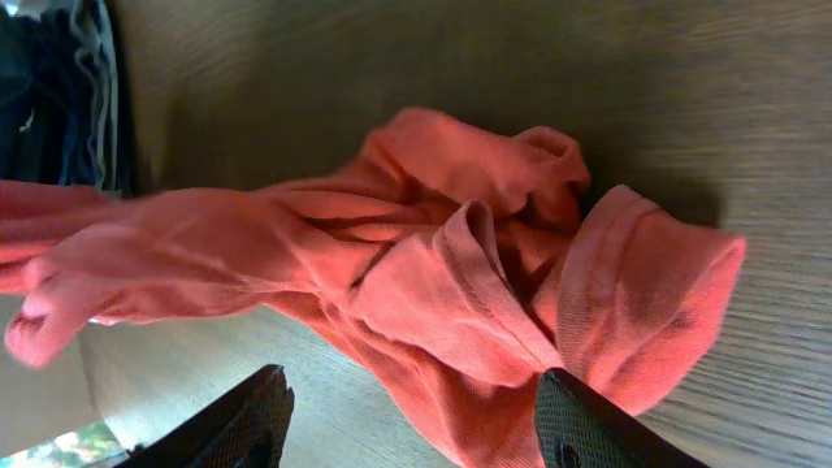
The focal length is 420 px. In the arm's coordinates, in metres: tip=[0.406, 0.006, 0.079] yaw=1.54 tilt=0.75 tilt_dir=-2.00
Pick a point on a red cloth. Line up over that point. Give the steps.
Red cloth: at (429, 254)
Going straight down, the gripper lands at: (516, 324)
Gap right in the picture ≈ -0.031 m
Gap up in the picture ≈ 0.019 m
Picture right, in the arm's axes = (cos(yaw), sin(yaw)) = (cos(1.54), sin(1.54)) = (0.031, 1.000)
Picture up, in the arm's axes = (-sin(yaw), cos(yaw)) = (-1.000, 0.031)
Move = gap right × picture right + gap up × picture up = -0.031 × (0.031, 1.000) + 0.019 × (-1.000, 0.031) = (-0.020, -0.030) m
New position = tip + move = (0.406, 0.006) + (-0.020, -0.030) = (0.386, -0.024) m
Length of the move = √((-0.020)² + (-0.030)²) = 0.036 m
Lined up already (within 0.02 m)? 0.036 ≥ 0.02, so no
